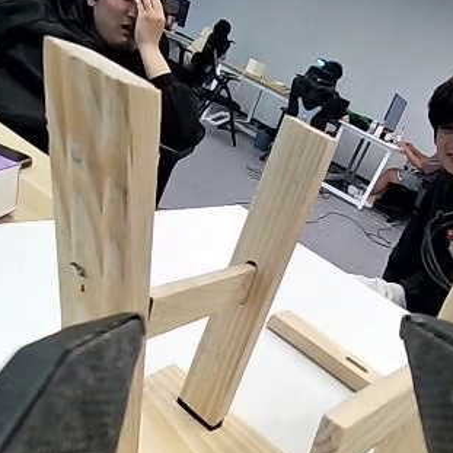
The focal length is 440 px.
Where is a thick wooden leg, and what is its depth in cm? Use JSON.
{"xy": [300, 156], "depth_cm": 27.7}
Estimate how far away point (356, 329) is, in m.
0.612
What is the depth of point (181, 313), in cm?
24.2
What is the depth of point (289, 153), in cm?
28.0
